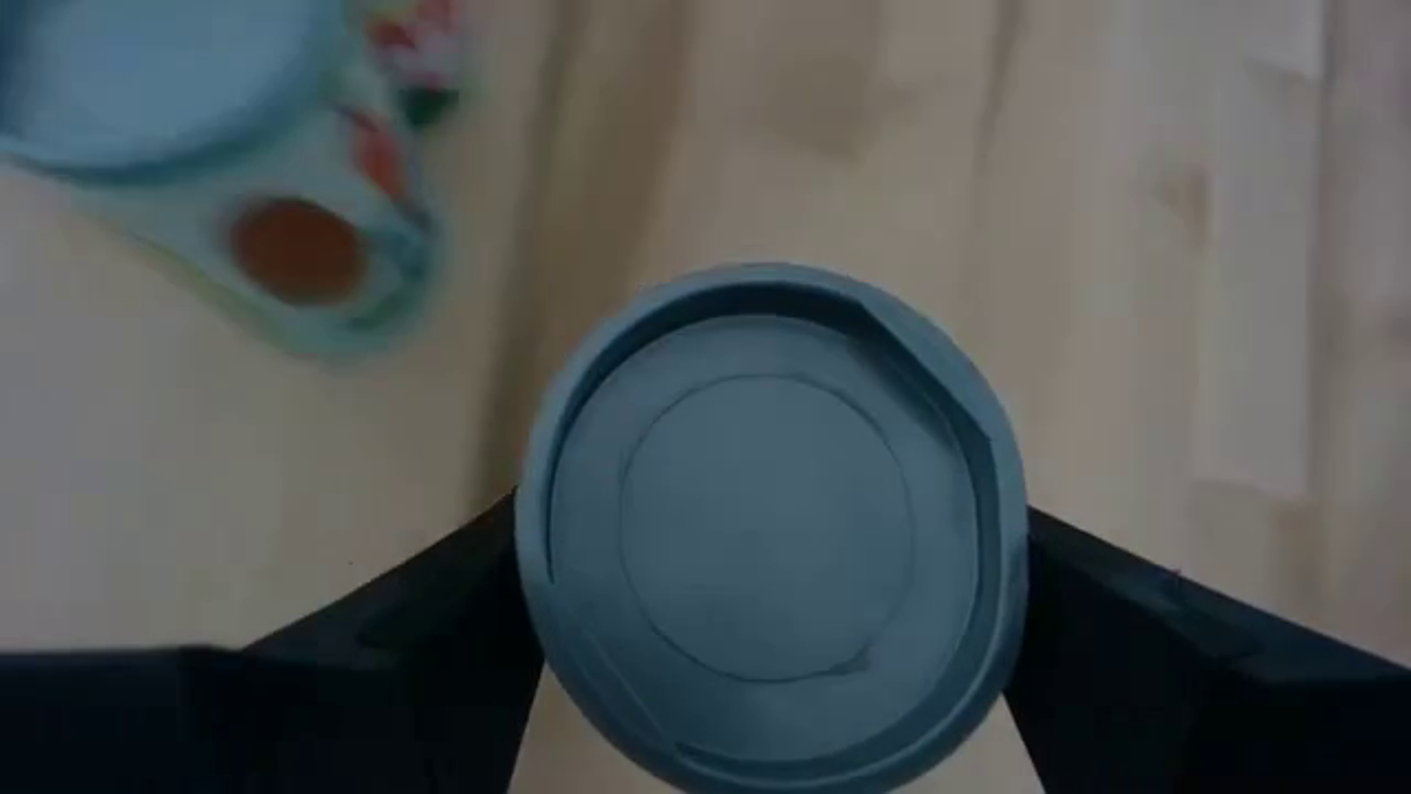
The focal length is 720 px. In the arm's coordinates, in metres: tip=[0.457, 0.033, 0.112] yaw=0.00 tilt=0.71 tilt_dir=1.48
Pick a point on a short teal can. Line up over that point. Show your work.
Short teal can: at (772, 526)
Going straight down, the gripper lands at: (776, 528)
Gap right in the picture ≈ -0.004 m
Gap up in the picture ≈ -0.003 m
Picture right, in the arm's axes = (cos(yaw), sin(yaw)) = (cos(0.00), sin(0.00)) = (1.000, 0.000)
Picture up, in the arm's axes = (-sin(yaw), cos(yaw)) = (0.000, 1.000)
Move = gap right × picture right + gap up × picture up = -0.004 × (1.000, 0.000) + (-0.003) × (0.000, 1.000) = (-0.004, -0.003) m
Target = tip + move = (0.457, 0.033) + (-0.004, -0.003) = (0.453, 0.030) m
Length of the move = √((-0.004)² + (-0.003)²) = 0.005 m
Lined up to begin with (within 0.02 m)? 0.005 < 0.02, so yes
